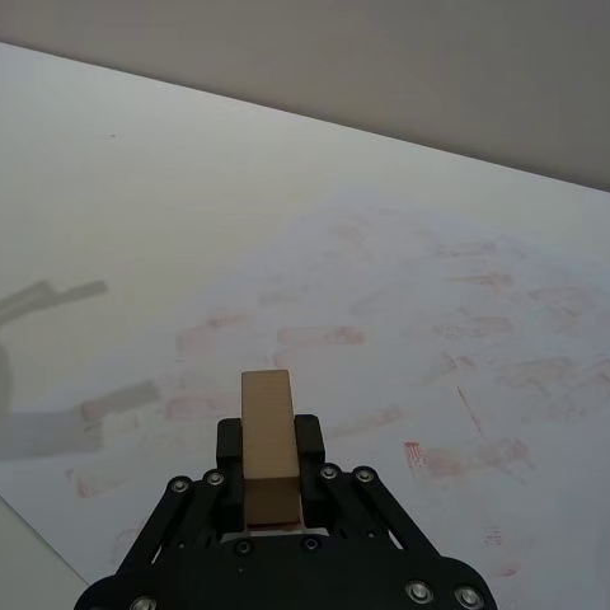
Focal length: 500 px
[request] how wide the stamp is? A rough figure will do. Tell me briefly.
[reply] The estimated width of the stamp is 2 centimeters.
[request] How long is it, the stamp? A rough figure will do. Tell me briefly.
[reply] A ruler laid along the stamp would read about 5 centimeters.
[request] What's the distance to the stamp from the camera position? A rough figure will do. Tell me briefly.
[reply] From the viewpoint of this photo, the stamp is 17 centimeters away.
